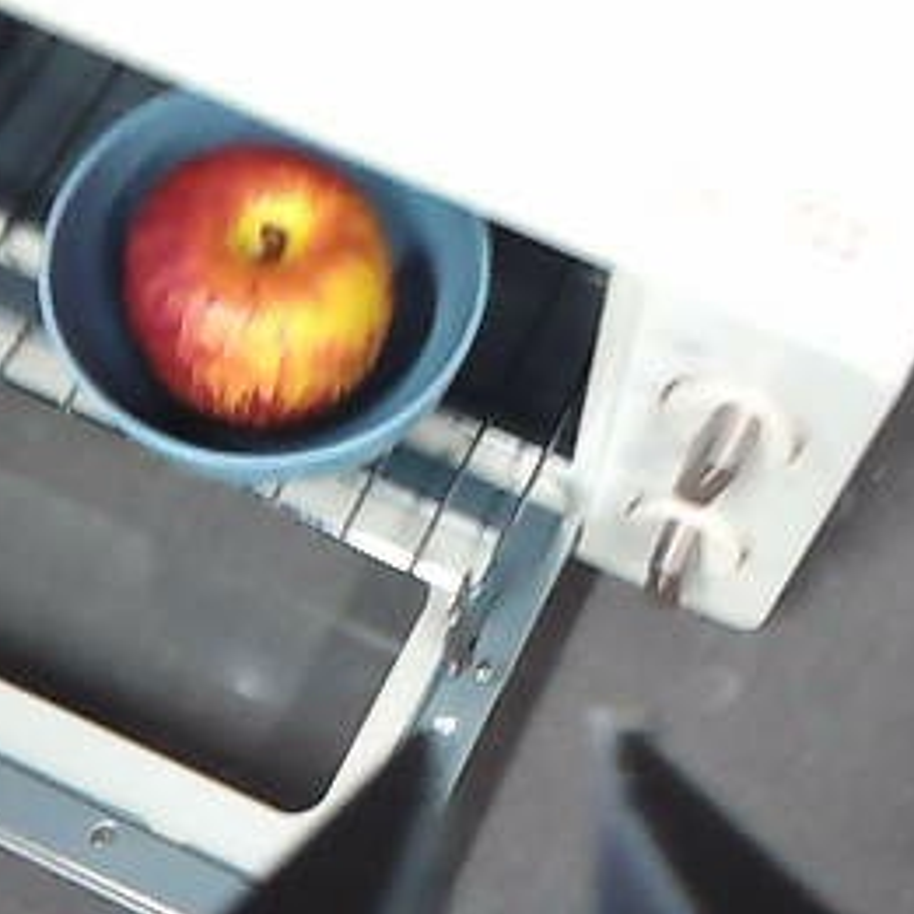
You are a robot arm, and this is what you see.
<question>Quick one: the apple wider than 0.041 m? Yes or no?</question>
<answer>yes</answer>
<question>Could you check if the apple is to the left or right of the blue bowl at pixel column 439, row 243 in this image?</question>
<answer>left</answer>
